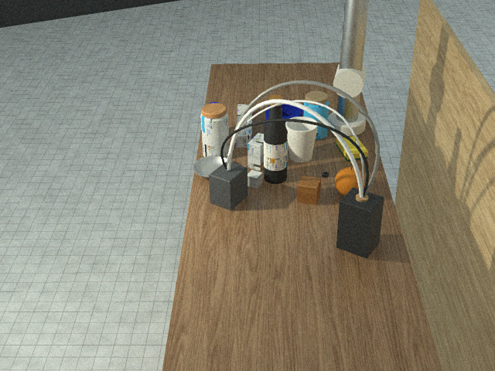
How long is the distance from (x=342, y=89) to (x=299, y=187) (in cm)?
38.0

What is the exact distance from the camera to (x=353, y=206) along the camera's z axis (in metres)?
1.418

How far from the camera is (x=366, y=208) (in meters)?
1.406

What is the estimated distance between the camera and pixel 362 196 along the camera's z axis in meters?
1.428

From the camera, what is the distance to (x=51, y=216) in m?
2.780

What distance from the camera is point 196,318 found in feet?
4.342

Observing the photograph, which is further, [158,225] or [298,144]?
[158,225]

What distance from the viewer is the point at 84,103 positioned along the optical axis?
3.669m

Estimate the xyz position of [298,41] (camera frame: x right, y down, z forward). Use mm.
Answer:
(330, -941, 4376)

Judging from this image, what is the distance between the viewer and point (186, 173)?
304.2 centimetres

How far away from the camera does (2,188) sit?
296.4cm

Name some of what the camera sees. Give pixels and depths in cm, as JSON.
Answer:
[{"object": "jar", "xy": [214, 129], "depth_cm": 176.5}, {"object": "cube", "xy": [308, 190], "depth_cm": 162.6}]

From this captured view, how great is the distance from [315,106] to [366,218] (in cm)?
52.8

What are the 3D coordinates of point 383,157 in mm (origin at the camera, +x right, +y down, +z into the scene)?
(633, -132, 3129)

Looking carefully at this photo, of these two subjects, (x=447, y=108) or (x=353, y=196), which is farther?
(x=447, y=108)

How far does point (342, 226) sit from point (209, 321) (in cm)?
36.3

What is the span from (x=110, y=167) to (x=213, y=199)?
156.2cm

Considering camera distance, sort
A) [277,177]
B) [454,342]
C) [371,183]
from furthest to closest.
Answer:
[454,342] → [277,177] → [371,183]
